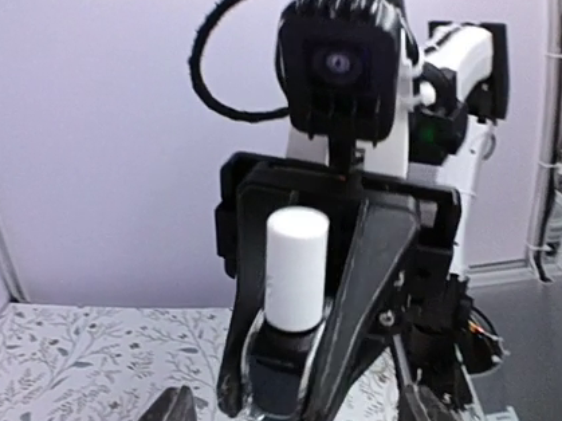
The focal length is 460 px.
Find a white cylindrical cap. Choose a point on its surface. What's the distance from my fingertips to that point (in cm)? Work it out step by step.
Where the fingertips would meet: at (296, 408), depth ≈ 9.4 cm
White cylindrical cap: at (297, 229), depth ≈ 11.3 cm
Forward = object depth − fingertip depth = 11.3 − 9.4 = 1.9 cm
Right of the fingertips ≈ 0.0 cm
Down from the fingertips ≈ -3.9 cm
Distance = √(forward² + right² + down²) = √(1.9² + 0.0² + (-3.9)²) = 4.3 cm
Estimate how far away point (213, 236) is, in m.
0.759
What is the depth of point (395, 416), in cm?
49.6
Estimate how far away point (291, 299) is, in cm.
11.8
